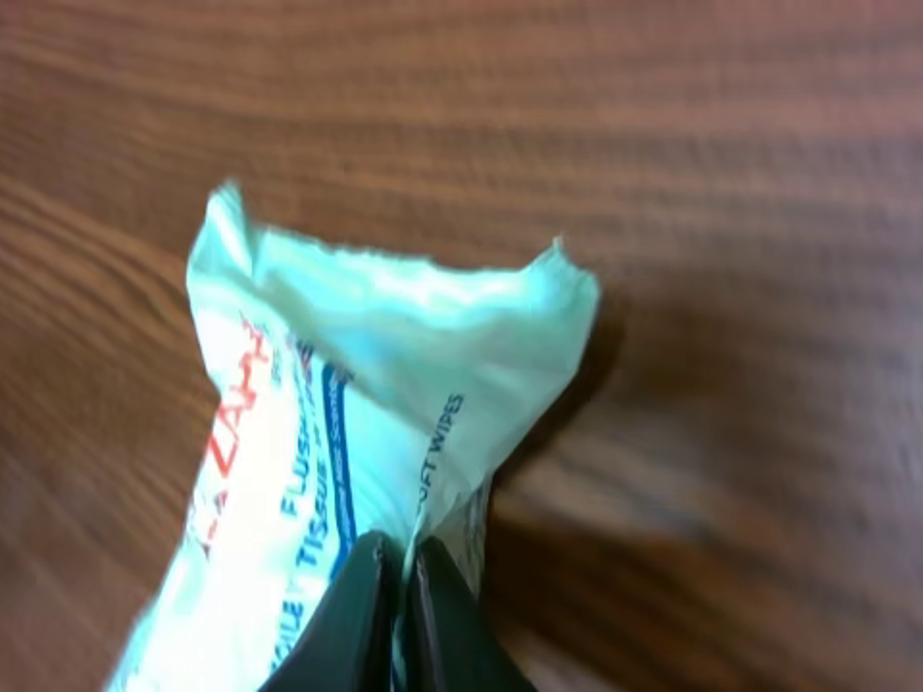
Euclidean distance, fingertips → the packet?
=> 1.5 inches.
